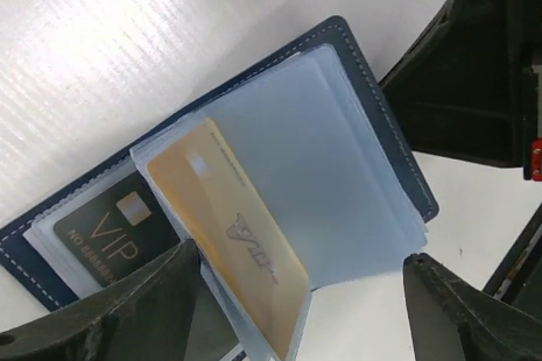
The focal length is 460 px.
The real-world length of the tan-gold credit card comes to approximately 76 mm.
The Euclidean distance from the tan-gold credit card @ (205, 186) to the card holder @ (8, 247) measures 71 mm.
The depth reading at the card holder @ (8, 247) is 153 mm.
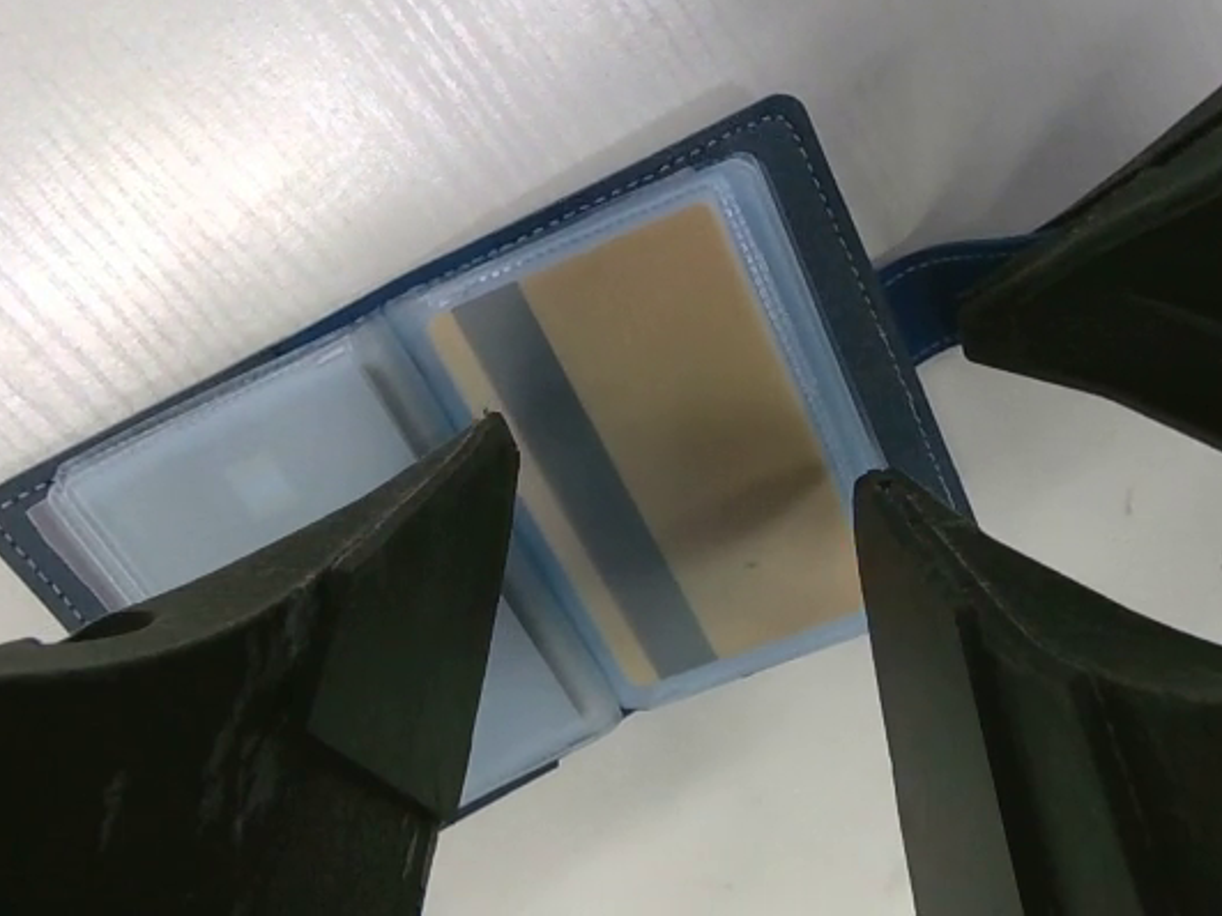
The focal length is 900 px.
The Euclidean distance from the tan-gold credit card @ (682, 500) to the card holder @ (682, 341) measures 30 mm.
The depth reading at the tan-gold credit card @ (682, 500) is 163 mm.
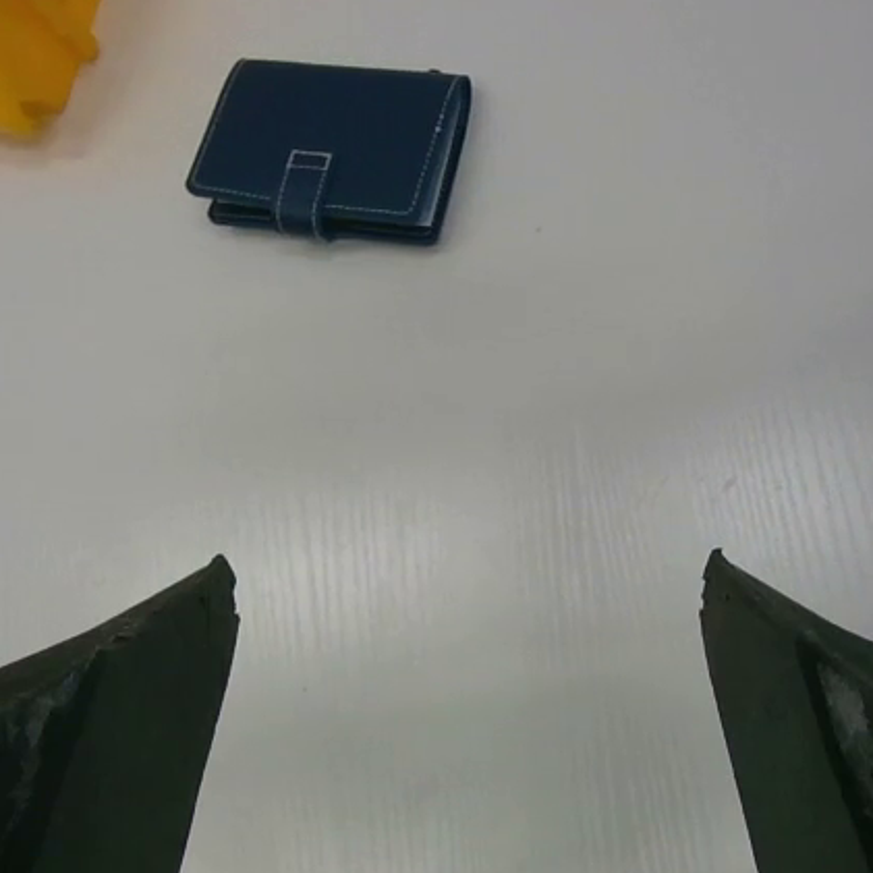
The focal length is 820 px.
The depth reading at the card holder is 329 mm.
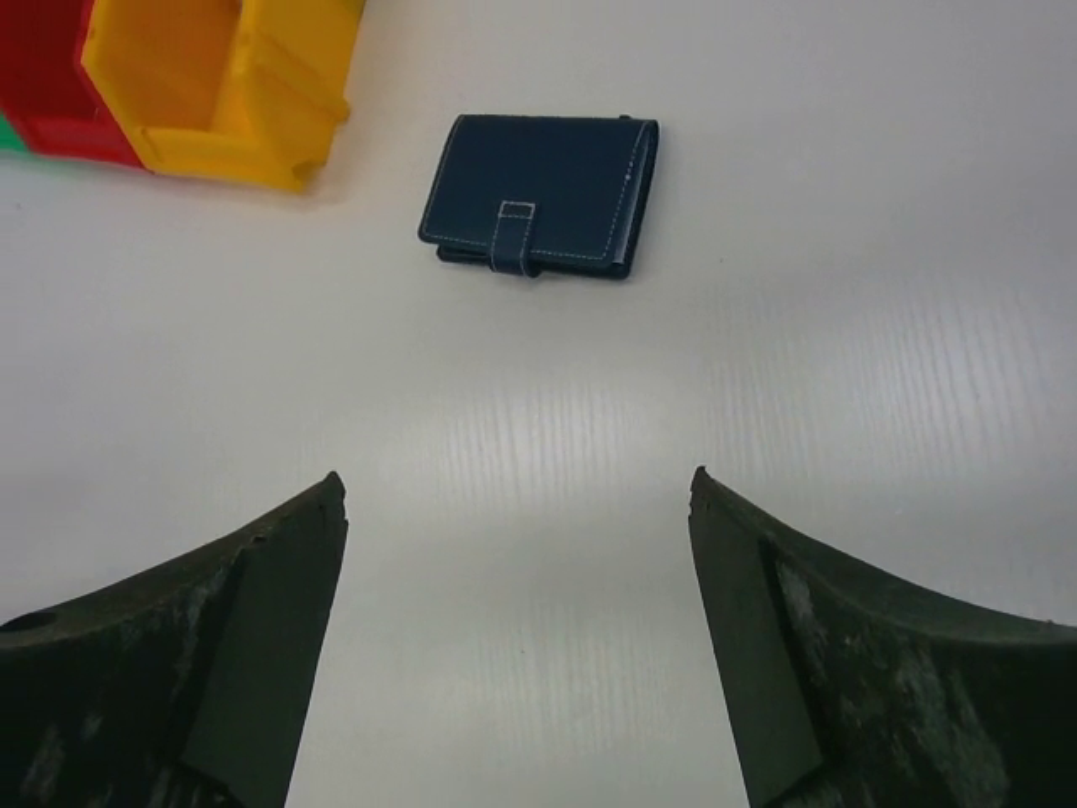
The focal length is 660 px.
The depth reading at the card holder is 314 mm.
